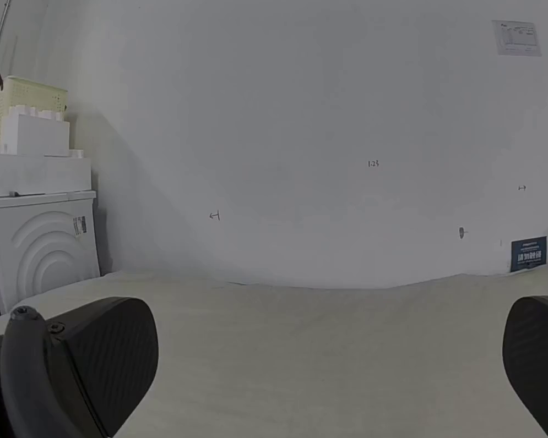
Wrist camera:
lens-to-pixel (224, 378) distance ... 0.62 m.
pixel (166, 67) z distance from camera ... 1.26 m.
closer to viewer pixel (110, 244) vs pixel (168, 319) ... Pixel (168, 319).
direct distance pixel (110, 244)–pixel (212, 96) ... 0.90 m.
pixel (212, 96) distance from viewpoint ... 1.22 m.
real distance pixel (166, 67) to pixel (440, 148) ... 1.23 m.
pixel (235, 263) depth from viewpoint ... 1.30 m.
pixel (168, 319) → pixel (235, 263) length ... 0.45 m.
